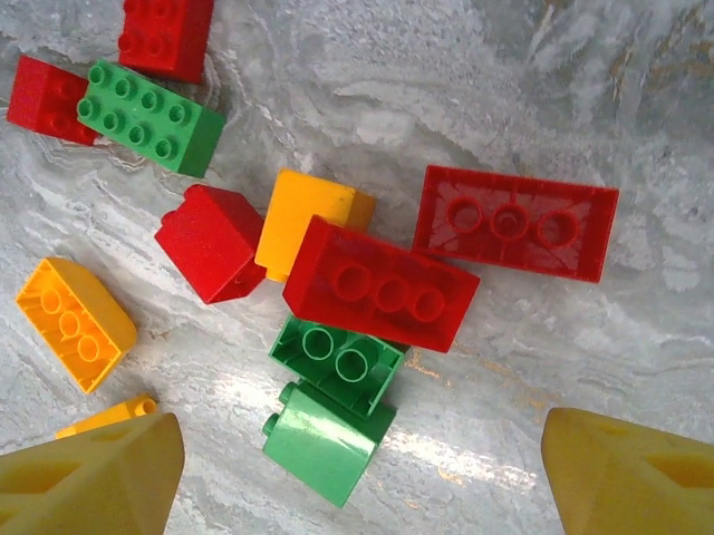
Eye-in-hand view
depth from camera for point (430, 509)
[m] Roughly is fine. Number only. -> 0.19
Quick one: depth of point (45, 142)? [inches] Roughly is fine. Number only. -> 9
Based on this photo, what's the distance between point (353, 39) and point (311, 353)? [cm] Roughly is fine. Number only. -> 13
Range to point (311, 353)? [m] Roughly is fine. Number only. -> 0.18
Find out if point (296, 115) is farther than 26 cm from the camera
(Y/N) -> N.
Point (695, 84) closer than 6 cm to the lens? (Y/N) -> N.
